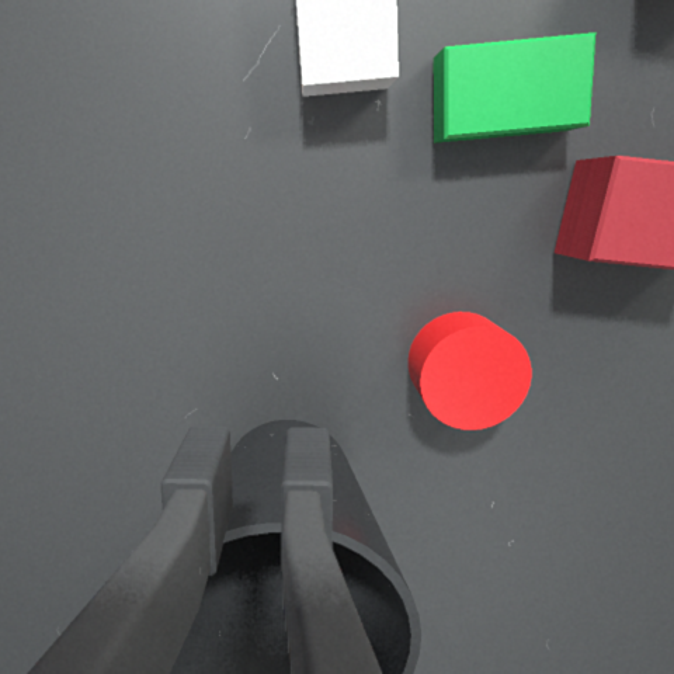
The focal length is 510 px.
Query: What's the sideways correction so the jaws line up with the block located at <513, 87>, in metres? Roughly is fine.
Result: Right 0.08m
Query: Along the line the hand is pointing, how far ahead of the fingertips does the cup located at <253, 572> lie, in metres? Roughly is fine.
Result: Approximately 0.09m
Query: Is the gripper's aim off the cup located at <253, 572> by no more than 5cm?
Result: No
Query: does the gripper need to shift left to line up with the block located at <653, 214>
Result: No
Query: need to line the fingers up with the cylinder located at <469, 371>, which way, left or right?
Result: Right
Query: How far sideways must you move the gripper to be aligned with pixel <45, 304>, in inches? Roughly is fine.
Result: Left 4in
